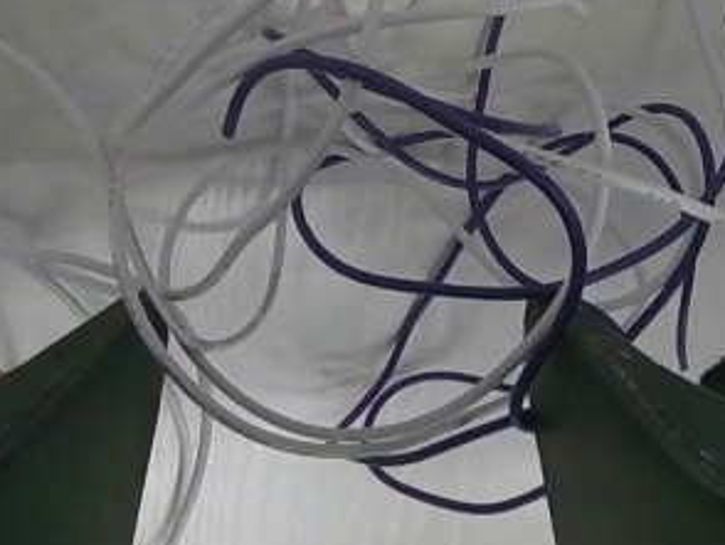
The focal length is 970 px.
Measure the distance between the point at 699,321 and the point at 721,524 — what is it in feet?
0.556

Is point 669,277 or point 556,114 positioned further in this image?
point 669,277

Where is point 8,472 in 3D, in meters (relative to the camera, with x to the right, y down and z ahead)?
(-0.031, 0.017, 0.085)

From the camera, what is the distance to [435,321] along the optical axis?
7.96 inches

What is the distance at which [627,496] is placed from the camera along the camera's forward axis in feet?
0.316

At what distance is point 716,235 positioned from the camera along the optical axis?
0.728 feet

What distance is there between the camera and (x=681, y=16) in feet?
0.626

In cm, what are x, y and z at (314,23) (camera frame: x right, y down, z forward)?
(-0.8, -4.2, 16.1)

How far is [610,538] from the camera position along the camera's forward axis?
0.103 meters

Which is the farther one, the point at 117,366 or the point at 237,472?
the point at 237,472

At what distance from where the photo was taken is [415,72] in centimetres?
17.3

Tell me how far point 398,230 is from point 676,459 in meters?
0.108

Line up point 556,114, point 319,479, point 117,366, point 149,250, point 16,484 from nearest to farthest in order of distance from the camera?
point 16,484
point 117,366
point 149,250
point 556,114
point 319,479

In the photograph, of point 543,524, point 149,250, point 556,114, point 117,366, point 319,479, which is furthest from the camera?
point 543,524

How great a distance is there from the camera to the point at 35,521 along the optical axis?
0.303 feet

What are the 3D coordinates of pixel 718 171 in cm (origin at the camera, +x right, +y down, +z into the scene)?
(7.8, -2.2, 21.2)

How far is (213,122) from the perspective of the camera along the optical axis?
0.533 feet

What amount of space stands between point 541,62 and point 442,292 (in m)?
0.050

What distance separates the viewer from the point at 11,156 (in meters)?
0.154

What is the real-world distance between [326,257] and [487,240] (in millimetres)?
34

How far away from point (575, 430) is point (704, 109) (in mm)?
112

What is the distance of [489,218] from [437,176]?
0.65 inches

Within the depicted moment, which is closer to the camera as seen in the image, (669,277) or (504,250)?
(504,250)
